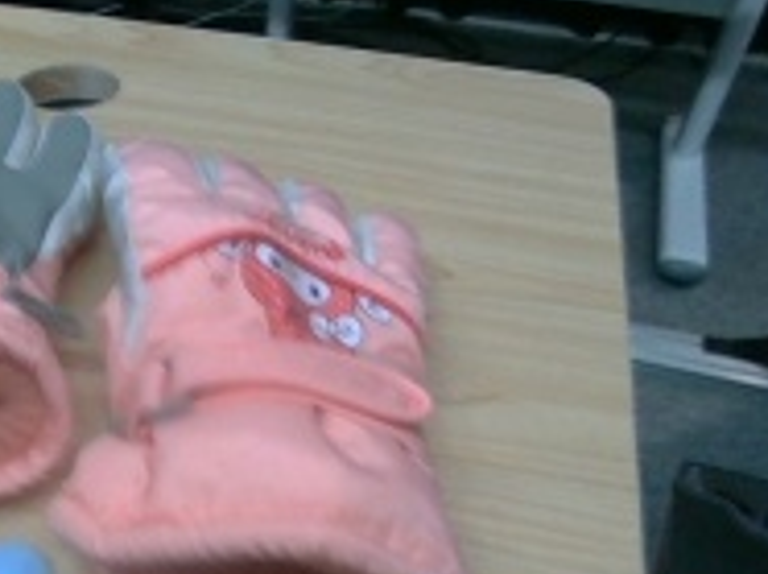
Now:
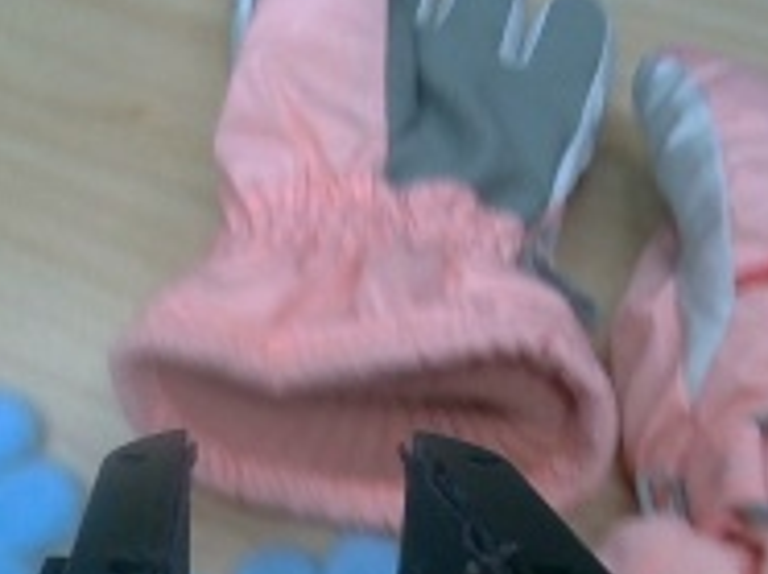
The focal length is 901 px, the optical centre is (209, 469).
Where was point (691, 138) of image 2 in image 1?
[115, 190]
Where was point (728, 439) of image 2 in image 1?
[144, 376]
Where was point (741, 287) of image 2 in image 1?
[147, 278]
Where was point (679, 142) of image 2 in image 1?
[109, 194]
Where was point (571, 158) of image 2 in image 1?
[60, 225]
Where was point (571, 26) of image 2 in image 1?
[64, 138]
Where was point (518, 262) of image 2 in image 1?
[2, 295]
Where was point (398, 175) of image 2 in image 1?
out of view
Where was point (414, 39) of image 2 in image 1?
out of view
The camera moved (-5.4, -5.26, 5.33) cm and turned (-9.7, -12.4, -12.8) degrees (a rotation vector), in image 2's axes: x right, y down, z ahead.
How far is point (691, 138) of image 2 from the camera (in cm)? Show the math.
Same point in image 1: (115, 190)
Lens distortion: small
Corrected for the turn = (115, 190) rotated by (9.7, 12.4, 12.8) degrees = (398, 16)
Parallax in x = 398 - 691 = -293 px
Pixels from centre = 398 - 209 = 189 px
Depth = (focal length · move right - pixels from centre · move ahead) / parallax = (901 · (-5.4) - 189 · 5.33) / (-293) = (-4865.4 - 1007.37) / (-293) = -5872.77 / (-293) = 20.0 cm
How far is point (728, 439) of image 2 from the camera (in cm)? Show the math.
Same point in image 1: (144, 376)
Lens distortion: small
Corrected for the turn = (144, 376) rotated by (9.7, 12.4, 12.8) degrees = (381, 226)
Parallax in x = 381 - 728 = -347 px
Pixels from centre = 381 - 209 = 172 px
Depth = (focal length · move right - pixels from centre · move ahead) / parallax = (901 · (-5.4) - 172 · 5.33) / (-347) = (-4865.4 - 916.76) / (-347) = -5782.16 / (-347) = 16.7 cm
